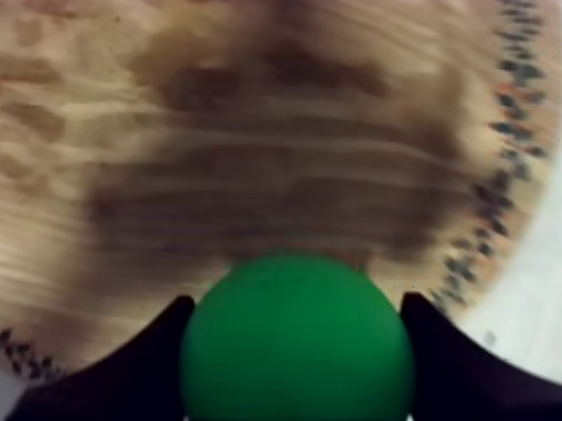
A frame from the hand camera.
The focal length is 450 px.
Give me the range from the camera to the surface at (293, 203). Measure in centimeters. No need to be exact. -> 16 centimeters.
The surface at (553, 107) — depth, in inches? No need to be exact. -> 6 inches.
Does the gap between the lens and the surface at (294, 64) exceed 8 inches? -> Nope.
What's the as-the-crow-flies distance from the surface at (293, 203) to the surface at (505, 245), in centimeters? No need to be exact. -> 9 centimeters.
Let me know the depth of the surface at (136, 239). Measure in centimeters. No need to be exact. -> 17 centimeters.
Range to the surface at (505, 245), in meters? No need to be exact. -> 0.17 meters.
